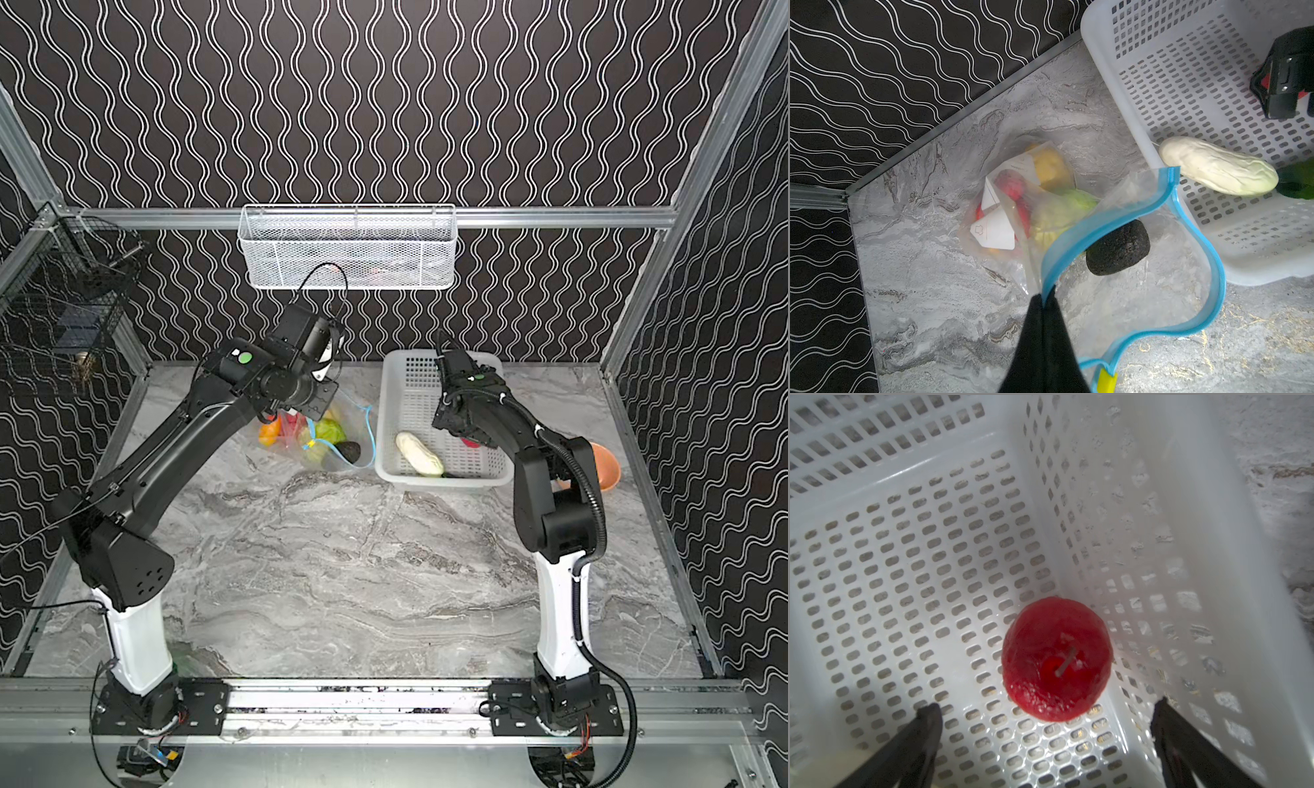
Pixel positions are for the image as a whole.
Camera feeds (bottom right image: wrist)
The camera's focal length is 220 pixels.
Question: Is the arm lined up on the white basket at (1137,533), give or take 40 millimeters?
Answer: no

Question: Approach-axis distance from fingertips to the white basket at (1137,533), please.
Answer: approx. 2.0 centimeters

